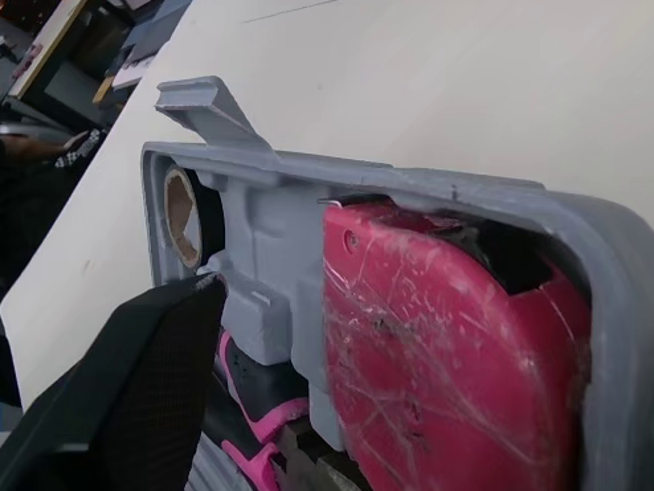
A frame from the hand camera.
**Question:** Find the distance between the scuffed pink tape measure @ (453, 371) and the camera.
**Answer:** Estimated at 7.1 cm.

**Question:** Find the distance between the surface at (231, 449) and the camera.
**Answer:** Estimated at 16.8 cm.

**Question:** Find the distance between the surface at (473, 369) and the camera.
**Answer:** Estimated at 6.7 cm.

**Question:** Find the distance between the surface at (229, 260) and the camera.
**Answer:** Estimated at 16.0 cm.

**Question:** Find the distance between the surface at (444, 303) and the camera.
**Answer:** Estimated at 7.0 cm.

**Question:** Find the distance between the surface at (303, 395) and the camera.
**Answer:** Estimated at 13.7 cm.

